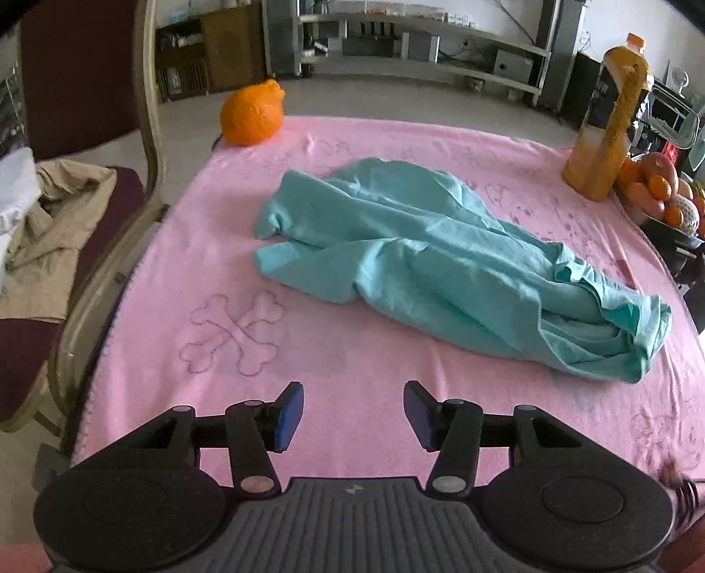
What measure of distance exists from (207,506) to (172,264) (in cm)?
29.1

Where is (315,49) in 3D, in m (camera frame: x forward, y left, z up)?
(1.644, 0.257, 1.716)

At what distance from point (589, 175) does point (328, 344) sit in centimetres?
45.5

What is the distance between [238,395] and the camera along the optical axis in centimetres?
21.4

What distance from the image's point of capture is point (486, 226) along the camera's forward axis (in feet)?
0.974

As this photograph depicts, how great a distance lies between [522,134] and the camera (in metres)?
1.427

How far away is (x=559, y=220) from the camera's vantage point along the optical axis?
350 mm

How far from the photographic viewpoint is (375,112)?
4.706 feet

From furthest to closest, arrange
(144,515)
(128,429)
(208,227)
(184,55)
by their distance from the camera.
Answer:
(184,55) > (208,227) > (128,429) > (144,515)

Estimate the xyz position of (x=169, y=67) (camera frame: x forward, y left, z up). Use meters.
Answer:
(1.507, 1.267, 1.662)

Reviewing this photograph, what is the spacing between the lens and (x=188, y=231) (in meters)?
0.314

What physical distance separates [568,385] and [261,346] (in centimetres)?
24.7

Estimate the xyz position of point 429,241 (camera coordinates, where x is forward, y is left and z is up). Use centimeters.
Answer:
(26.3, -6.1, 5.7)

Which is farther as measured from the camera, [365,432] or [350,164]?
[350,164]

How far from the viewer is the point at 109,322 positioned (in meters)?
0.250

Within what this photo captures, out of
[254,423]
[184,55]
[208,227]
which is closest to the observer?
[254,423]

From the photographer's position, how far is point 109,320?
9.90 inches

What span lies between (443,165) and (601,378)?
328 millimetres

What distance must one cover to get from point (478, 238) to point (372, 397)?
16.6 centimetres

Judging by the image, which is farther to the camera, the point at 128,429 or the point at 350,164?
the point at 350,164

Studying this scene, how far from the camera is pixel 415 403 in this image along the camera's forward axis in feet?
0.380

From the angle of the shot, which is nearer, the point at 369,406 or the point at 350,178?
the point at 369,406
